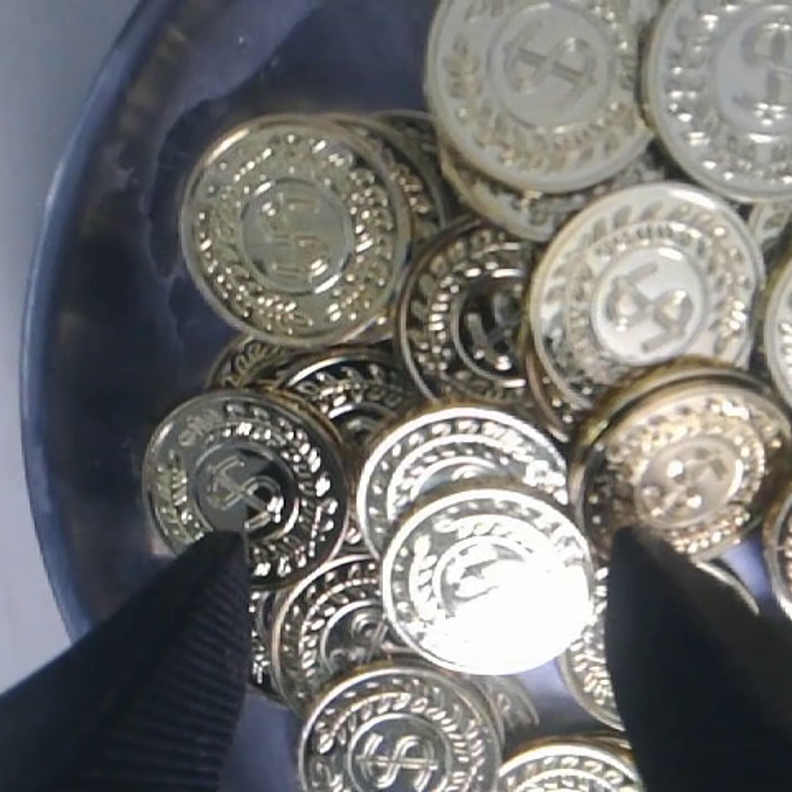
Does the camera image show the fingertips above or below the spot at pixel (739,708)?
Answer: above
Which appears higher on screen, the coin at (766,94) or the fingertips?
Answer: the coin at (766,94)
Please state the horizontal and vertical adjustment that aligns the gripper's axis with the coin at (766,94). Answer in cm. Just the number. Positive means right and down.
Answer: (4.5, -6.9)
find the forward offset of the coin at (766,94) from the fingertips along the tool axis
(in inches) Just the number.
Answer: 0.6
